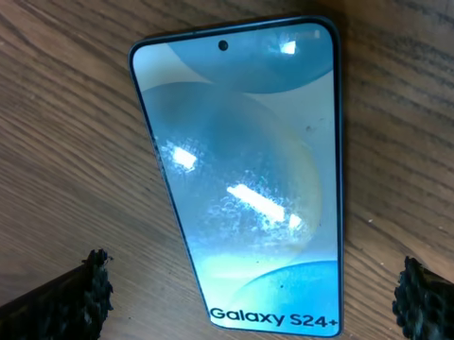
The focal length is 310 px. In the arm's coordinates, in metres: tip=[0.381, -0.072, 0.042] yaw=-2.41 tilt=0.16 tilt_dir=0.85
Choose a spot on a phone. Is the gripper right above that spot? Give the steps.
Phone: pixel (238, 81)
Spot straight below the gripper: (270, 207)
Gap right in the image ≈ -0.012 m
Gap up in the image ≈ 0.052 m
Image right, in the arm's axes = (cos(yaw), sin(yaw)) = (cos(-2.41), sin(-2.41)) = (-0.744, -0.668)
Image up, in the arm's axes = (-sin(yaw), cos(yaw)) = (0.668, -0.744)
Move = gap right · image right + gap up · image up = -0.012 · (-0.744, -0.668) + 0.052 · (0.668, -0.744) = (0.044, -0.031) m
New position = tip + move = (0.381, -0.072) + (0.044, -0.031) = (0.425, -0.103) m
Length of the move = √(0.044² + (-0.031)²) = 0.054 m
Lined up (within 0.02 m)? 0.054 ≥ 0.02, so no
